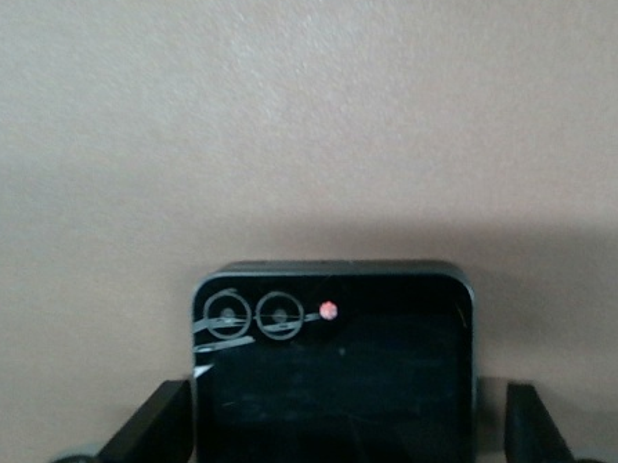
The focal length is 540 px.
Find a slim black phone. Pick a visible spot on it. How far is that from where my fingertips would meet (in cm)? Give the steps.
Where the fingertips would meet: at (354, 397), depth ~ 16.4 cm
Slim black phone: at (335, 379), depth ~ 13.4 cm
Forward = object depth - fingertip depth = 13.4 - 16.4 = -3.0 cm
Right of the fingertips ~ -0.3 cm
Down from the fingertips ~ -1.5 cm
Distance = sqrt(forward**2 + right**2 + down**2) = sqrt((-3.0)**2 + (-0.3)**2 + (-1.5)**2) = 3.4 cm
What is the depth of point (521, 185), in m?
0.144
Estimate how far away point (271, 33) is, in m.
0.145
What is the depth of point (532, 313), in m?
0.146
